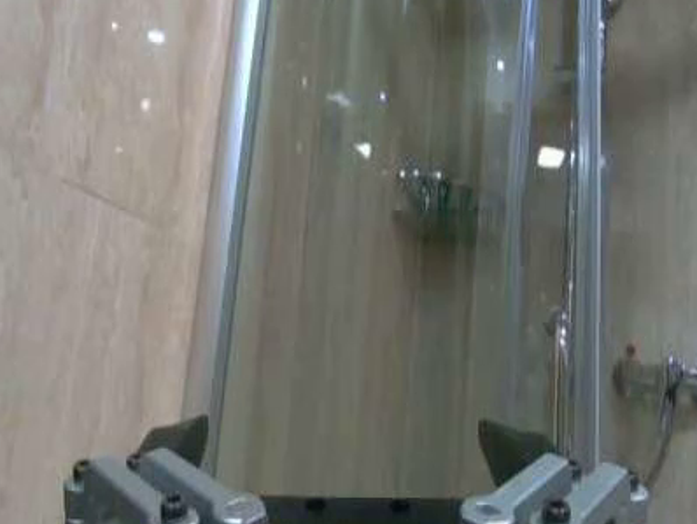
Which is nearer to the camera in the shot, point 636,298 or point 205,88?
point 205,88

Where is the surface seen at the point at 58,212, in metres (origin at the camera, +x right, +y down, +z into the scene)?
(-0.274, -0.035, 0.522)

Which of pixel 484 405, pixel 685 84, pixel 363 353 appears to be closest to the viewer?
pixel 484 405

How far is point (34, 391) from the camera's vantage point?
0.498 meters

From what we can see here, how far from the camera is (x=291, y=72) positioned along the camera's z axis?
760 millimetres

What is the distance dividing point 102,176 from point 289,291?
23.5 centimetres

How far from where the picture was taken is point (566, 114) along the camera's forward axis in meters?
0.623

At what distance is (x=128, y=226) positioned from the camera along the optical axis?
59.7 centimetres

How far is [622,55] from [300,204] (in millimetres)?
639

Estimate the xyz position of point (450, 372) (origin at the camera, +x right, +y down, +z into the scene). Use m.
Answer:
(0.107, 0.087, 0.614)

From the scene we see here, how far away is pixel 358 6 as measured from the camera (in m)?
0.758

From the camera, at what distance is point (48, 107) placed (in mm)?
513

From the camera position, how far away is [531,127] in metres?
0.626

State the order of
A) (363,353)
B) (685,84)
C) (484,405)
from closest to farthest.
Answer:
(484,405), (363,353), (685,84)

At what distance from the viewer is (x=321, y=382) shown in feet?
2.139

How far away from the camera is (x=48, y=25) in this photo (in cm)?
51.3

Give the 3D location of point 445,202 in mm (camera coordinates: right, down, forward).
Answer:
(111, -52, 668)

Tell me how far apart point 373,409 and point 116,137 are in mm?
354

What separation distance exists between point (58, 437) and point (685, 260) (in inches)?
40.86

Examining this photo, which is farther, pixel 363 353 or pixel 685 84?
pixel 685 84

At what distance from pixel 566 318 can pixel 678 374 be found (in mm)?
662

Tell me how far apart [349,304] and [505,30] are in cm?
29.5
